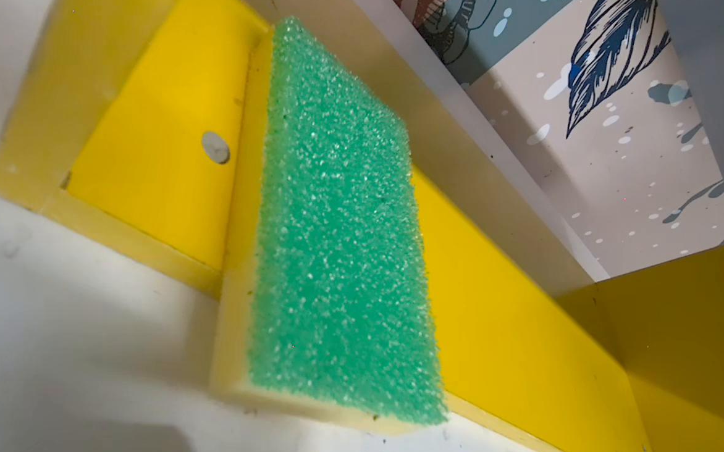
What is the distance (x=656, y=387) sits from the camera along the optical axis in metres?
0.418

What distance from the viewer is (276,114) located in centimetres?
12.0

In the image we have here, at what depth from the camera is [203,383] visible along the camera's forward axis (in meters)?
0.102

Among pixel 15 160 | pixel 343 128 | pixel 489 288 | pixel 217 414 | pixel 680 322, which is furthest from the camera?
pixel 680 322

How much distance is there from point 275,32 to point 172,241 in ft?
0.255

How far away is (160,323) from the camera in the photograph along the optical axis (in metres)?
0.099

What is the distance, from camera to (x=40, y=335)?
7.6 cm

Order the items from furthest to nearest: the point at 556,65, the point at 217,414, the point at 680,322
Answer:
the point at 556,65
the point at 680,322
the point at 217,414

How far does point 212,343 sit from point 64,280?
40 millimetres

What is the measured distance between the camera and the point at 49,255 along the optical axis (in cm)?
8.4

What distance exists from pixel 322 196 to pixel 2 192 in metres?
0.076

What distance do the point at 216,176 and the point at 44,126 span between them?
53mm

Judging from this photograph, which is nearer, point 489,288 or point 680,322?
point 489,288

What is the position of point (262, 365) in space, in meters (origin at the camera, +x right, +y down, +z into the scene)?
(-0.021, 0.027, 0.083)

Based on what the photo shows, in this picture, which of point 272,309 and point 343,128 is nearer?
point 272,309

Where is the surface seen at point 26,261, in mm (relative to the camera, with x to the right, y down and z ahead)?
(-72, 7, 80)

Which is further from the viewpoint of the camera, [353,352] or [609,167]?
[609,167]

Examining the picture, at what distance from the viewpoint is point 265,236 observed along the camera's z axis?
0.327 ft

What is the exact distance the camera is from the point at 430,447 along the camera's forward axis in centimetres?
16.9

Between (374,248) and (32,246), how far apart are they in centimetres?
8.9

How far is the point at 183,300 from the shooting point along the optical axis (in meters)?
0.107

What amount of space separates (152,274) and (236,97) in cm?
6.4

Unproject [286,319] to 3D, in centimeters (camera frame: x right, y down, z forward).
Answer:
(-1.7, 2.0, 9.1)
